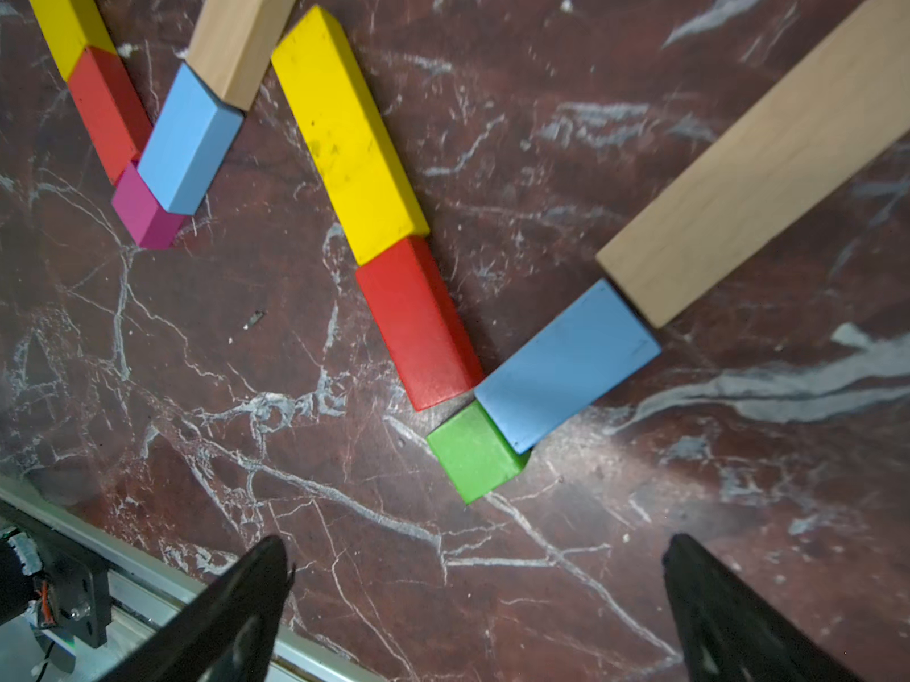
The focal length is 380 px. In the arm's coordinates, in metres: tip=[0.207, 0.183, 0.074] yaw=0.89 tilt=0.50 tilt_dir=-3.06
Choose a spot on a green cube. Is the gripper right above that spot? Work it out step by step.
Green cube: at (475, 448)
Going straight down, the gripper lands at: (525, 464)
Offset right in the image ≈ -0.019 m
Offset up in the image ≈ 0.004 m
Image right, in the arm's axes = (cos(yaw), sin(yaw)) = (cos(0.89), sin(0.89)) = (0.629, 0.777)
Image up, in the arm's axes = (-sin(yaw), cos(yaw)) = (-0.777, 0.629)
Move = offset right × image right + offset up × image up = -0.019 × (0.629, 0.777) + 0.004 × (-0.777, 0.629) = (-0.015, -0.012) m
Goal = tip + move = (0.207, 0.183) + (-0.015, -0.012) = (0.192, 0.171) m
Length of the move = √((-0.015)² + (-0.012)²) = 0.019 m
Lined up (within 0.02 m)? 0.019 < 0.02, so yes
